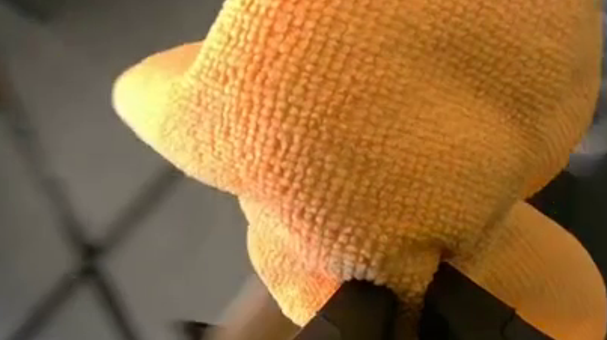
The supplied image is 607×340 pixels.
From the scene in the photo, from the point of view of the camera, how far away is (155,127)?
0.347 feet

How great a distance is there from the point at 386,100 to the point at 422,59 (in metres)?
0.010

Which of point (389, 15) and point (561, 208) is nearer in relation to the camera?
point (389, 15)

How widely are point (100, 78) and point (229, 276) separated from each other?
1237mm

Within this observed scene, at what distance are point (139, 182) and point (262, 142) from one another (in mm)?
1964

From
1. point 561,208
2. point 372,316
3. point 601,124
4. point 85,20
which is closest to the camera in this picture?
point 372,316

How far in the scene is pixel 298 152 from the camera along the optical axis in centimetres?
9.2

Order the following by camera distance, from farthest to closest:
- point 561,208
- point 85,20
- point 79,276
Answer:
point 85,20 → point 79,276 → point 561,208

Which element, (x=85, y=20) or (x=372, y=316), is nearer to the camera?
(x=372, y=316)

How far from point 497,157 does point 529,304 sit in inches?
1.71

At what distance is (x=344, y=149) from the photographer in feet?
0.296

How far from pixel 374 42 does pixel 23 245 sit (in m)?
2.391

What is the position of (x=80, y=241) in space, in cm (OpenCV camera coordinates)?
(-86.2, 28.1, 199.4)

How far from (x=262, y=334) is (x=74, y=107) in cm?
212.7

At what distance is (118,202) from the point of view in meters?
1.970

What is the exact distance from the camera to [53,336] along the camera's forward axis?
187.8cm

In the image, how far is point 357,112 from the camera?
0.294ft

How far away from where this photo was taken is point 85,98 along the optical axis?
91.13 inches

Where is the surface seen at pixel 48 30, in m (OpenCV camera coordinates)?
(-1.284, -0.707, 2.652)

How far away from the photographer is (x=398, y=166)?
9.0 cm

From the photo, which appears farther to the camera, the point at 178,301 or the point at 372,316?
the point at 178,301

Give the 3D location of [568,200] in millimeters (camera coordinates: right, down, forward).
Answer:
(243, 28, 422)

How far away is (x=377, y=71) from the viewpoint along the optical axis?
0.293 feet
